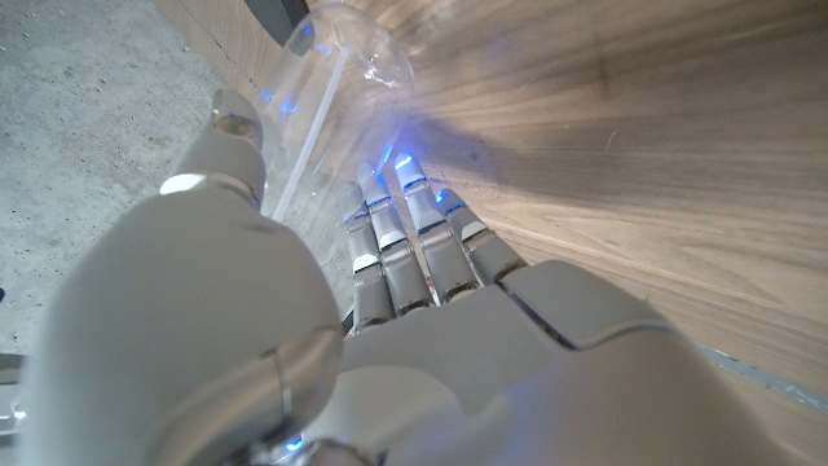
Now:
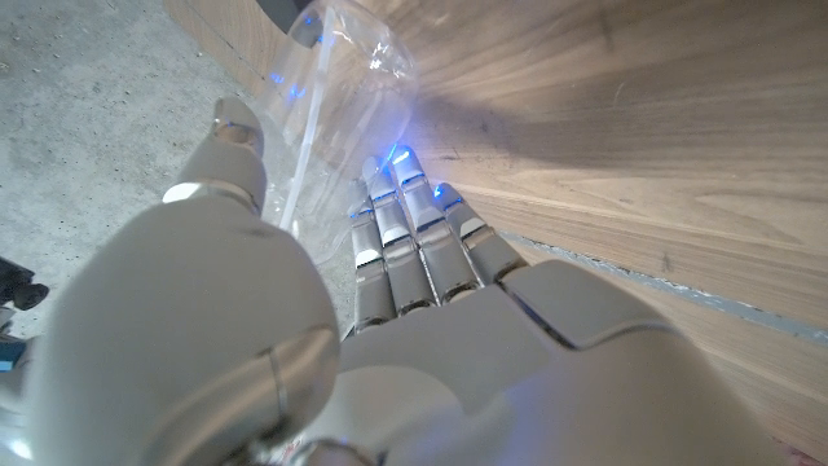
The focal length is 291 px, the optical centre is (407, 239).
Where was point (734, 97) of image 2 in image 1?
[725, 157]
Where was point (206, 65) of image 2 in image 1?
[192, 61]
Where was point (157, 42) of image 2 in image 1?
[140, 32]
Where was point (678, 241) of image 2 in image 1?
[660, 286]
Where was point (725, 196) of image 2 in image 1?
[709, 249]
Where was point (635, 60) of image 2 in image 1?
[630, 109]
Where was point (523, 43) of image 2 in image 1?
[518, 79]
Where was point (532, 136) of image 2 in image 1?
[522, 170]
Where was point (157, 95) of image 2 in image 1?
[135, 86]
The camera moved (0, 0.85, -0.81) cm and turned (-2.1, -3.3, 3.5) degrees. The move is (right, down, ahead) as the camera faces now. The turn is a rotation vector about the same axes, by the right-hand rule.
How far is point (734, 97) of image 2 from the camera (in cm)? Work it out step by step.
In image 1: (725, 157)
Lens distortion: small, but non-square pixels can throw off triangulation
Estimated depth ≈ 9.7 cm
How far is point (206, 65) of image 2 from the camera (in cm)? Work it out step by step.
In image 1: (192, 61)
Lens distortion: small, but non-square pixels can throw off triangulation
Estimated depth ≈ 63.1 cm
